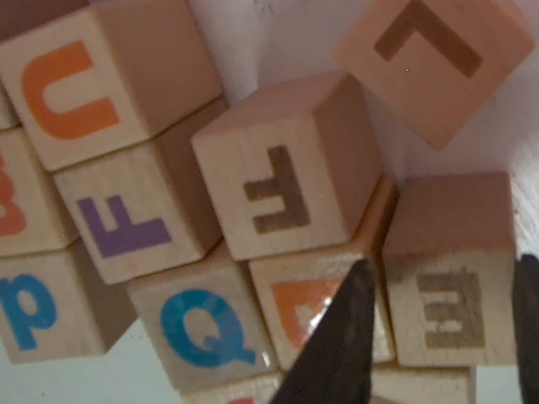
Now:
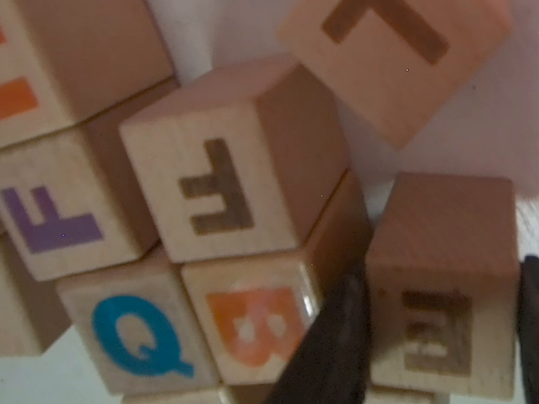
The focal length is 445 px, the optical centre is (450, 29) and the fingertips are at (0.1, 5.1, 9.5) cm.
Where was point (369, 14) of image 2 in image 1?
[415, 35]
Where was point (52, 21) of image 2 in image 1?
[130, 47]
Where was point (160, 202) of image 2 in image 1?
[226, 205]
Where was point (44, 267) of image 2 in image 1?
[114, 270]
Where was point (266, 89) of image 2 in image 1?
[321, 102]
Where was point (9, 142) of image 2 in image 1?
[89, 156]
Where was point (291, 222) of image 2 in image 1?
[343, 219]
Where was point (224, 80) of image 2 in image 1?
[277, 97]
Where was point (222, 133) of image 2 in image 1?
[284, 140]
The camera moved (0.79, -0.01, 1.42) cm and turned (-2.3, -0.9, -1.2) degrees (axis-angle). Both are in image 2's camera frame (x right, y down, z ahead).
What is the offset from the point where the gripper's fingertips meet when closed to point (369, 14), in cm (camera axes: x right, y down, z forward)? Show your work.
Match in image 1: (415, 35)
Lens distortion: small
With the camera's turn undone = (415, 35) rotated by (2.3, 0.9, 1.2) degrees = (422, 16)
Parallax in x = 422 − 369 = 53 px
Pixels from centre = 422 − 450 = -28 px
Depth = (focal length × move right − pixels from centre × move ahead) / parallax = (445 × 0.79 − (-28) × 1.42) / 53 = (351.55 − (-39.76)) / 53 = 391.31 / 53 = 7.4 cm
Right of the camera = (x − centre x) × depth / focal length = (369 − 450) × 7.4 / 445 = -1.3 cm
Down from the camera = (y − centre y) × depth / focal length = (14 − 29) × 7.4 / 445 = -0.2 cm
Offset = (right, down, depth) − fingertips = (-1.3, -0.2, 7.4) − (0.1, 5.1, 9.5) = (-1.4, -5.3, -2.1) cm
Between the fingers? no
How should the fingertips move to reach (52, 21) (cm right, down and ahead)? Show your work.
Match in image 1: (130, 47)
Lens distortion: small
With the camera's turn undone = (130, 47) rotated by (2.3, 0.9, 1.2) degrees = (141, 22)
Parallax in x = 141 − 52 = 89 px
Pixels from centre = 141 − 450 = -309 px
Depth = (focal length × move right − pixels from centre × move ahead) / parallax = (445 × 0.79 − (-309) × 1.42) / 89 = (351.55 − (-438.78)) / 89 = 790.33 / 89 = 8.9 cm
Right of the camera = (x − centre x) × depth / focal length = (52 − 450) × 8.9 / 445 = -8.0 cm
Down from the camera = (y − centre y) × depth / focal length = (21 − 29) × 8.9 / 445 = -0.2 cm
Offset = (right, down, depth) − fingertips = (-8.0, -0.2, 8.9) − (0.1, 5.1, 9.5) = (-8.1, -5.3, -0.6) cm
Between the fingers? no
